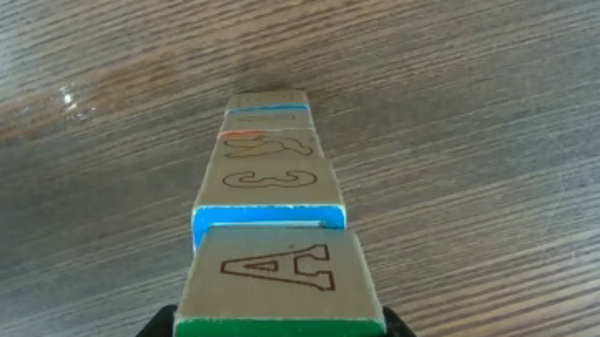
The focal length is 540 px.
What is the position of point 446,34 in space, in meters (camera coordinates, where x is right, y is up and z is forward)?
(0.058, 0.054, 0.213)

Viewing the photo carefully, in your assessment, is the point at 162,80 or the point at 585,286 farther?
the point at 585,286

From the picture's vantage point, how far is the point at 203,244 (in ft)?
0.320

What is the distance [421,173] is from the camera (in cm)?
23.1

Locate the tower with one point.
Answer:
[266, 176]

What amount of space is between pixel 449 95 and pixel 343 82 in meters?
0.044

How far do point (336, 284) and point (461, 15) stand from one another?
15.9 centimetres

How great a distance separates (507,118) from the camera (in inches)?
8.86

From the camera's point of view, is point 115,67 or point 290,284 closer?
point 290,284

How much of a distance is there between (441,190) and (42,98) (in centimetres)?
17.1

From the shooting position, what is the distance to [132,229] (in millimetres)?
234

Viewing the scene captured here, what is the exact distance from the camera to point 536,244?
24.4 centimetres

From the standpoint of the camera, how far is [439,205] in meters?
0.236

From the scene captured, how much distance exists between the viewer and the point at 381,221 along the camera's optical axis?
0.237 m

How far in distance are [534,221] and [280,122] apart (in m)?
0.135

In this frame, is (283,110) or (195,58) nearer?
(283,110)

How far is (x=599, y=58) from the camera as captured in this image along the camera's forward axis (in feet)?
0.718

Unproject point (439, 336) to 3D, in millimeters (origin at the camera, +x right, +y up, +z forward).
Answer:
(64, -77, 257)
